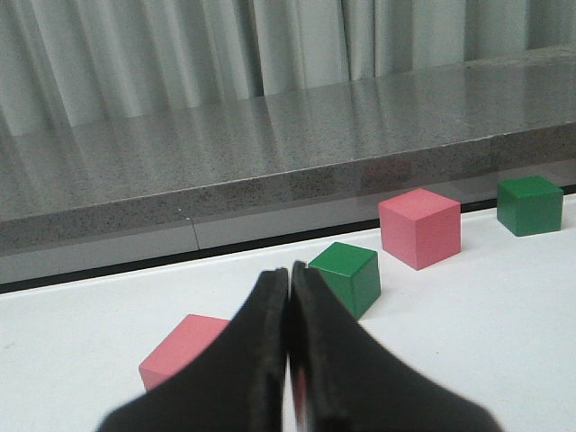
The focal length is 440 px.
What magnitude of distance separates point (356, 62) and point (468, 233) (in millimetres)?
712

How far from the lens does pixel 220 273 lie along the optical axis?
0.527 metres

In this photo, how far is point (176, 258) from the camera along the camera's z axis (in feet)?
1.884

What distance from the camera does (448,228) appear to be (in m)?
0.469

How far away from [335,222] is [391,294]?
0.154m

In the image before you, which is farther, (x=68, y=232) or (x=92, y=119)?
(x=92, y=119)

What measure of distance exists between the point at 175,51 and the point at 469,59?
29.91 inches

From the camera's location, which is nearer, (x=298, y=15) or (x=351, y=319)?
(x=351, y=319)

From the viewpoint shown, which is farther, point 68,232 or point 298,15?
point 298,15

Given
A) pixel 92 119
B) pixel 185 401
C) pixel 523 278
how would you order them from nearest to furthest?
pixel 185 401
pixel 523 278
pixel 92 119

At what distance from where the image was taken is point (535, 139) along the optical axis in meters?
0.534

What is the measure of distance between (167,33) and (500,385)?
1025mm

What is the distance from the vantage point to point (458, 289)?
0.431 m

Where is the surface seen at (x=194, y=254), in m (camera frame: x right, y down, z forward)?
(-0.122, 0.076, 0.575)

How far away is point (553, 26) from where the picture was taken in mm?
1158

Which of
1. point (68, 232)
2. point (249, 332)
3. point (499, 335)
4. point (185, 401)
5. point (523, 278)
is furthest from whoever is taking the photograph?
point (68, 232)

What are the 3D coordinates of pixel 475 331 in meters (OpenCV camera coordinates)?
(0.158, 0.115, 0.376)

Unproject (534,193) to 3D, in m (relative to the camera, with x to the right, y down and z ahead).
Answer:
(0.266, -0.002, 0.482)

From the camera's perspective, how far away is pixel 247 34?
3.588ft

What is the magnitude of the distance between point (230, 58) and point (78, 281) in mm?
714

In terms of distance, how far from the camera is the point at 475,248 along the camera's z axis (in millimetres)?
490

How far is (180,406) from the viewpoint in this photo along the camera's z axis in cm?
6.1

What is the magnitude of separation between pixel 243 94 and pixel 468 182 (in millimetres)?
715
